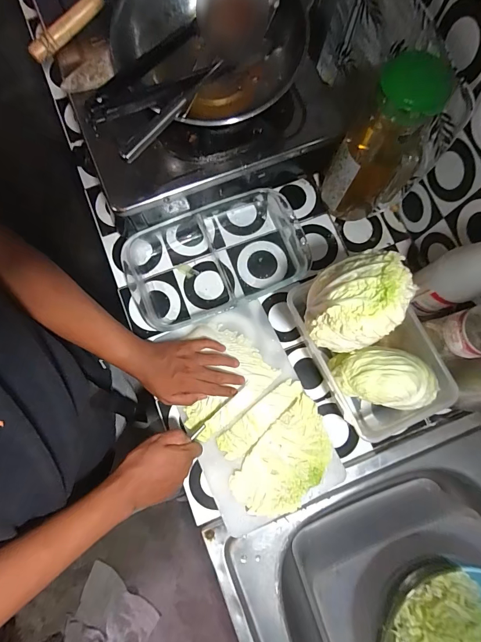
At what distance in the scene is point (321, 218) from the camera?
2.004ft

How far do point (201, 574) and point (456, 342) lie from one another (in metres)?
1.207

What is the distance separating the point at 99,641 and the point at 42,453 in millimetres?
1259

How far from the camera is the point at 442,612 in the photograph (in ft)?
1.383

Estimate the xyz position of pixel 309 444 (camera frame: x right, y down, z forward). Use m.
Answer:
(0.106, 0.188, 0.523)

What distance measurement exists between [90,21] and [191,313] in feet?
1.523

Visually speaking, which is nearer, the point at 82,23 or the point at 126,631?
the point at 82,23

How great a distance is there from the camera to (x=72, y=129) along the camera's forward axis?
63.8 cm

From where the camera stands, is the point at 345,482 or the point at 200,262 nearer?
the point at 345,482

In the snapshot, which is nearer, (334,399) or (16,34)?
(334,399)

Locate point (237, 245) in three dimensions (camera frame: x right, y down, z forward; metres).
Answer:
(-0.005, -0.130, 0.597)

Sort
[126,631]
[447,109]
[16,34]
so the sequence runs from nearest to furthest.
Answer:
[447,109]
[126,631]
[16,34]

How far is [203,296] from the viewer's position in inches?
23.01

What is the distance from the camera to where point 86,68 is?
492 mm

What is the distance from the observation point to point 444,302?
491 mm

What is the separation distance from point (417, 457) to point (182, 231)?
1.739 feet

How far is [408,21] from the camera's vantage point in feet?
1.415

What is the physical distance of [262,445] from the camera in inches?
20.58

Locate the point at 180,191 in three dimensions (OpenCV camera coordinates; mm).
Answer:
(-87, -188, 499)

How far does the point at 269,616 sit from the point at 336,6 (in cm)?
94.4

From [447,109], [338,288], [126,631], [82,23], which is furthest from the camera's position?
[126,631]

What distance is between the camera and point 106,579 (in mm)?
1156

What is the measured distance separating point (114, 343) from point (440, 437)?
20.22 inches
